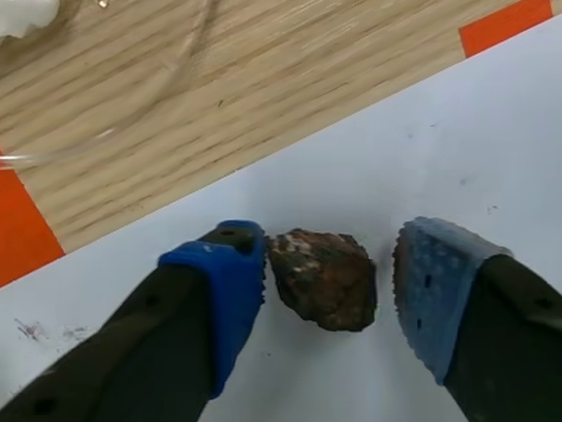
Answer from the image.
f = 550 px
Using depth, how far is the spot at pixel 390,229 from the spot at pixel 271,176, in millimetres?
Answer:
29 mm.
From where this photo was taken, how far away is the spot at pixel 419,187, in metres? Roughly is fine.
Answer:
0.12 m.
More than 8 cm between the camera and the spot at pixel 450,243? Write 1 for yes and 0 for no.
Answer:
1
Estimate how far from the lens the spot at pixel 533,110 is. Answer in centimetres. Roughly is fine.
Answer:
12 cm.
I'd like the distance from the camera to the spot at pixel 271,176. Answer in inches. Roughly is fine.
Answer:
5 in.
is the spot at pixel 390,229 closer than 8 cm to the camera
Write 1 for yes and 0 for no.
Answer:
0
